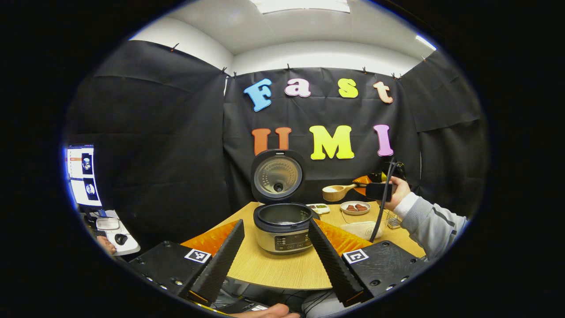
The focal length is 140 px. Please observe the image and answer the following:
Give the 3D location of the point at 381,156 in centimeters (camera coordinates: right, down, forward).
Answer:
(77.6, -3.7, 89.3)

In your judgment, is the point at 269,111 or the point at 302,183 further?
the point at 269,111

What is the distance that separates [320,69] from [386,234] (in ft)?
4.70

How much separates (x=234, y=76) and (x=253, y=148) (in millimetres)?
874

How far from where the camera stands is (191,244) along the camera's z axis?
0.08 meters

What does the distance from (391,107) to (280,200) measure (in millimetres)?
1215

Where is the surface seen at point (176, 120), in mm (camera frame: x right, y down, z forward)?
(-694, -299, 700)

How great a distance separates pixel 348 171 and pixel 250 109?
0.96 m

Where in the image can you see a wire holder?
(394,221)

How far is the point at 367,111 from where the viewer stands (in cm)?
92.6

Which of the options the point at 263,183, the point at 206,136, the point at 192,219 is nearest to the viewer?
the point at 263,183

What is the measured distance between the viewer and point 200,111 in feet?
2.85

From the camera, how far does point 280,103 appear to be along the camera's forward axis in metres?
1.05

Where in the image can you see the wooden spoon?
(335, 192)

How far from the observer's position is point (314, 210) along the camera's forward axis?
782 mm

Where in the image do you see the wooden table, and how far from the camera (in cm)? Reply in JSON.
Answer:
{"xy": [282, 267], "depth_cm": 30.8}

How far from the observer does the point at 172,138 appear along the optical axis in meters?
0.68

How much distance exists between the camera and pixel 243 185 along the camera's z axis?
1.07 m

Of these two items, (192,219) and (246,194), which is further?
(246,194)

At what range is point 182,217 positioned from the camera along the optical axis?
687 millimetres

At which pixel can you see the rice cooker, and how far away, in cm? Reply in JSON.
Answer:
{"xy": [282, 227], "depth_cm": 37.2}

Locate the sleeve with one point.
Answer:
(435,221)
